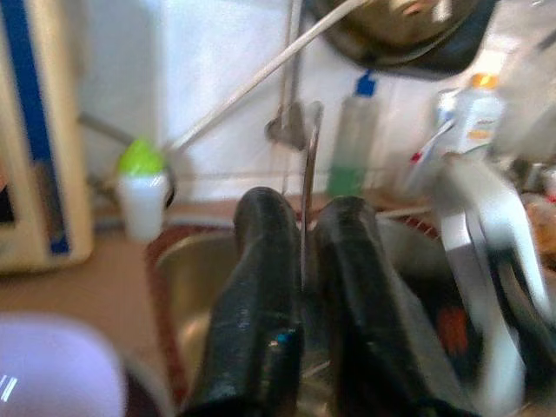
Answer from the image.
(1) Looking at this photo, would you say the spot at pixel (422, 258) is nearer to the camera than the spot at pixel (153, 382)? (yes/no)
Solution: no
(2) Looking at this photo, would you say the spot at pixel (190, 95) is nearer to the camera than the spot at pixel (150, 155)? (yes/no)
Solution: no
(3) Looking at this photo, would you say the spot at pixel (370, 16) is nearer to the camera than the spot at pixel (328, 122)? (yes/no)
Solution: yes
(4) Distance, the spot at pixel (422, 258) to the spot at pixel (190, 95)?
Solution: ~0.419 m
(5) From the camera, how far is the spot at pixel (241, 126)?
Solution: ~0.514 m
